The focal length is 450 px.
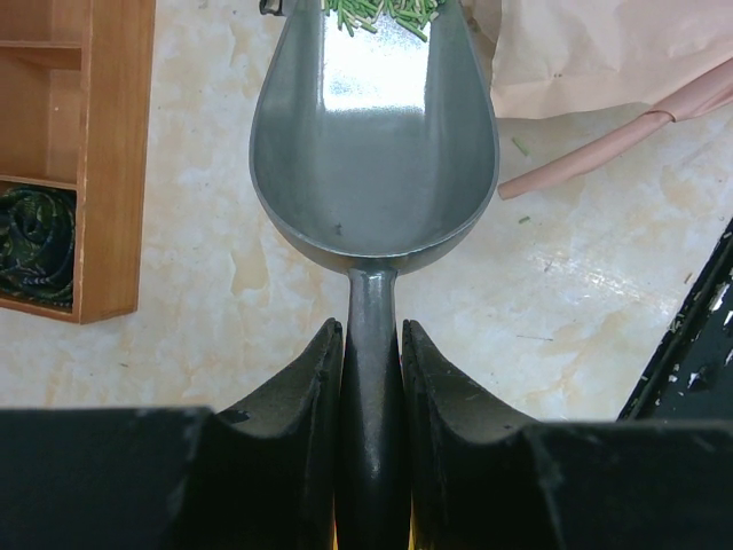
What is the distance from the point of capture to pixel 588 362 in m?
0.251

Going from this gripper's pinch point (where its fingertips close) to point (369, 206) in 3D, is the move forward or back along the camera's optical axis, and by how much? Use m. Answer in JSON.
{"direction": "forward", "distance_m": 0.020}

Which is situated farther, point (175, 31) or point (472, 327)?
point (175, 31)

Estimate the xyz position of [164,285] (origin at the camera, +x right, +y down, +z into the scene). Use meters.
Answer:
(-0.151, 0.007, 0.323)

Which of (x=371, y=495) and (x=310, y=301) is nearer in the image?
(x=371, y=495)

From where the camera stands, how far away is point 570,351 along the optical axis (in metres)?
0.253

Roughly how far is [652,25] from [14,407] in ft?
1.659

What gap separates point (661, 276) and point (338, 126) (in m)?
0.188

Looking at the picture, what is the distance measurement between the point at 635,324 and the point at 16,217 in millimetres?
368

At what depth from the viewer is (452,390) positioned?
3.58 inches

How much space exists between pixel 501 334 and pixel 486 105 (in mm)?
149

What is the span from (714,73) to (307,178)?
0.145 meters

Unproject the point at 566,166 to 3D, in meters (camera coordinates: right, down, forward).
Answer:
(0.071, -0.040, 0.164)

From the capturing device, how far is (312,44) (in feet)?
0.574

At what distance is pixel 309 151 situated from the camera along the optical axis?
6.72 inches

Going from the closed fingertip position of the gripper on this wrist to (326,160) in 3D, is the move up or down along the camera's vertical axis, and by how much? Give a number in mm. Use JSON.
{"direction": "up", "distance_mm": 63}

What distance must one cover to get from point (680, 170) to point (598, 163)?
0.105 meters

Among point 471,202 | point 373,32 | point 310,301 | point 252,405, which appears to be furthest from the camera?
point 310,301

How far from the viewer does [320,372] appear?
0.328ft

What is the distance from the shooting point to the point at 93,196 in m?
0.280

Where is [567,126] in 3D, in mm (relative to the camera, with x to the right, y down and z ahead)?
(106, -81, 242)

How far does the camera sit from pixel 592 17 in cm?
16.5

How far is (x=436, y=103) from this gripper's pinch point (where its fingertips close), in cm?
9.3

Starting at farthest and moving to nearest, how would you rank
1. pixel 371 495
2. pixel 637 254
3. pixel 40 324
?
pixel 40 324, pixel 637 254, pixel 371 495

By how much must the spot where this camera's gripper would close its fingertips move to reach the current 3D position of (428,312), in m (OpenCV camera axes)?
(0.033, 0.003, 0.124)

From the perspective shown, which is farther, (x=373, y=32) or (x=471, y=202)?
(x=373, y=32)

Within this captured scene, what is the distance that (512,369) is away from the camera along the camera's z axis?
0.263 metres
